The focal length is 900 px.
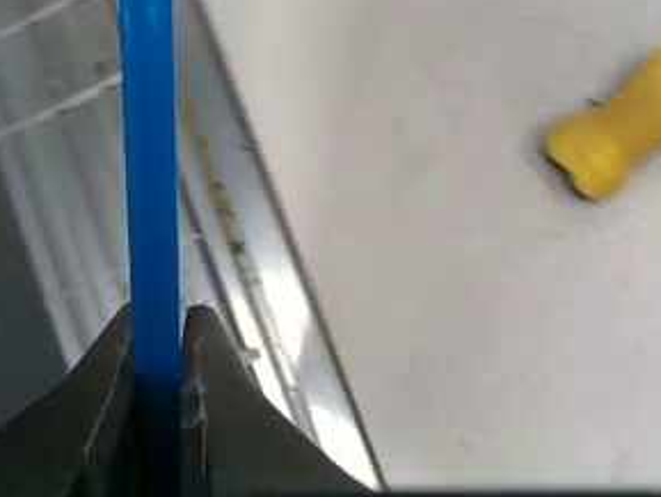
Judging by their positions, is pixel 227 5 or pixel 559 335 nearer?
pixel 559 335

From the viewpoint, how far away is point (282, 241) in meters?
0.455

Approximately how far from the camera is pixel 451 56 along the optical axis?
0.441m

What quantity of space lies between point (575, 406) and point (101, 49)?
30.0 centimetres

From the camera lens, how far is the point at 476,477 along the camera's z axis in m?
0.430

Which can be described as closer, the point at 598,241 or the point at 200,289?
the point at 598,241

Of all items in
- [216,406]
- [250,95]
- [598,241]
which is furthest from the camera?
[250,95]

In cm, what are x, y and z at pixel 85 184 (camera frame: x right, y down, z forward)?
(-13.3, -3.5, 47.4)

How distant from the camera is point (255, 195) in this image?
45.8 centimetres

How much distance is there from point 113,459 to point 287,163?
361mm

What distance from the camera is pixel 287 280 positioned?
0.454 meters

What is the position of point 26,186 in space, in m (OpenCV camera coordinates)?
(-0.169, -0.034, 0.480)

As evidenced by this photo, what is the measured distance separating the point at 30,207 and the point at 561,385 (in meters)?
0.287

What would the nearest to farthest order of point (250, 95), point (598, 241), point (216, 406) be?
point (216, 406)
point (598, 241)
point (250, 95)

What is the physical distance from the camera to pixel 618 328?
1.387 ft

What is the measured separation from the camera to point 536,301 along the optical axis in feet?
1.407

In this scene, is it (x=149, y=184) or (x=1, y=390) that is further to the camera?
(x=1, y=390)

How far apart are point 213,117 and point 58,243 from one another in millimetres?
110

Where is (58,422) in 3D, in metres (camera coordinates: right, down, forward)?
(-0.029, 0.018, 0.093)

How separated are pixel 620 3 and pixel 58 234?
11.96 inches

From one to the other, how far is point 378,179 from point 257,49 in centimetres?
9.3

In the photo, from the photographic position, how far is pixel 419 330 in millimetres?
436

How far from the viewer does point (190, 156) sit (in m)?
0.467
